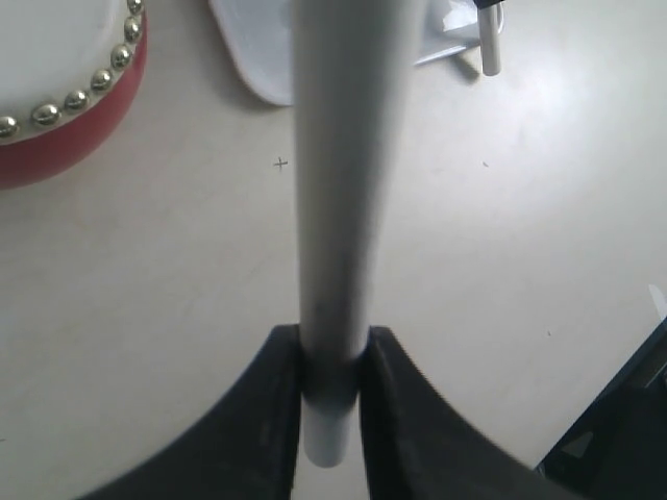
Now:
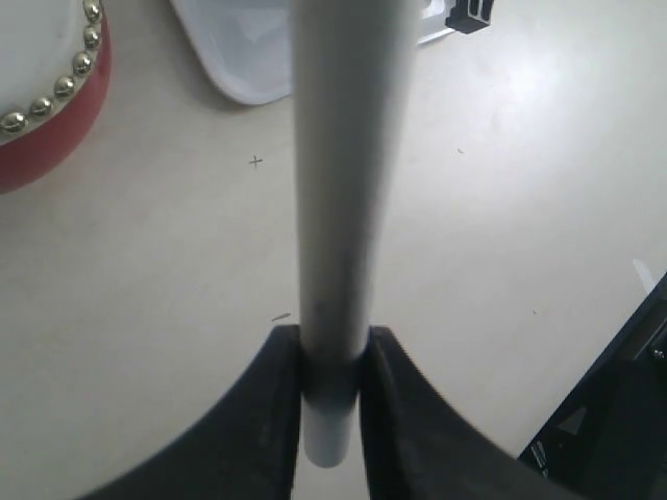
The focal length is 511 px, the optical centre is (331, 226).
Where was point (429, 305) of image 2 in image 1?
[445, 320]
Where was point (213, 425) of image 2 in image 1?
on the gripper
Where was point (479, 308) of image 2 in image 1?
[494, 326]
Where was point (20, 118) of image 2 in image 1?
[54, 110]
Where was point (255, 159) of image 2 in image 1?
[280, 162]
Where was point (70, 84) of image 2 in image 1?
[107, 78]
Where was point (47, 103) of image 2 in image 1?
[82, 96]
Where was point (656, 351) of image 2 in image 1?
[666, 380]
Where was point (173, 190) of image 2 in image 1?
[195, 188]
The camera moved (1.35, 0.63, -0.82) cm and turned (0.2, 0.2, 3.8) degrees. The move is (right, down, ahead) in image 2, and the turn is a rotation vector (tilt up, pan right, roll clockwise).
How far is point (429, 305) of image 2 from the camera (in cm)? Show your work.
Same point in image 1: (445, 320)
Lens distortion: small
Corrected for the turn = (445, 320) rotated by (-0.2, -0.2, -3.8) degrees = (449, 314)
Parallax in x = 449 - 429 = 20 px
Pixels from centre = 449 - 331 = 118 px
Depth = (focal length * move right - pixels from centre * move ahead) / parallax = (511 * 1.35 - 118 * (-0.82)) / 20 = (689.85 - (-96.76)) / 20 = 786.61 / 20 = 39.3 cm
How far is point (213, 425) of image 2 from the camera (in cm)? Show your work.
Same point in image 1: it moves with the camera, so can't triangulate
Depth by eye: about 7.5 cm
